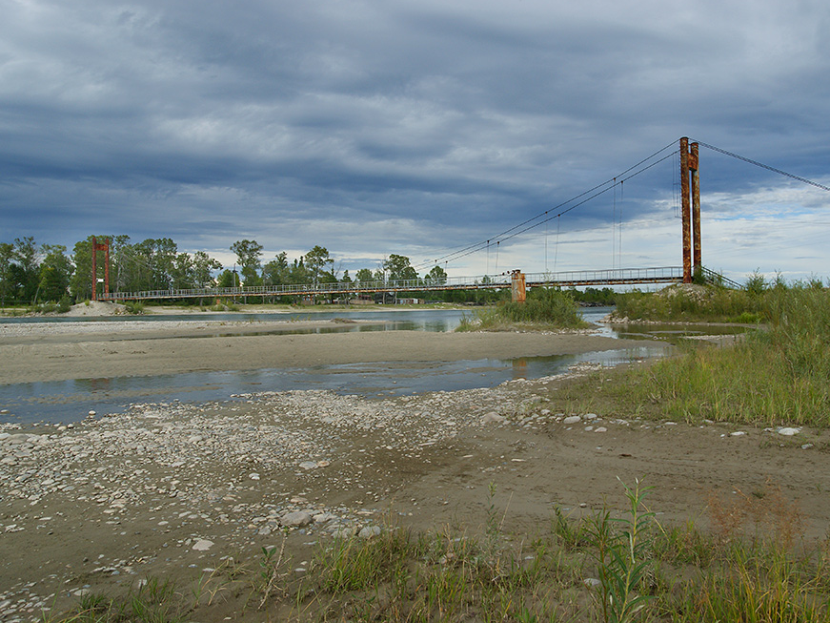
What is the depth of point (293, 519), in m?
4.121
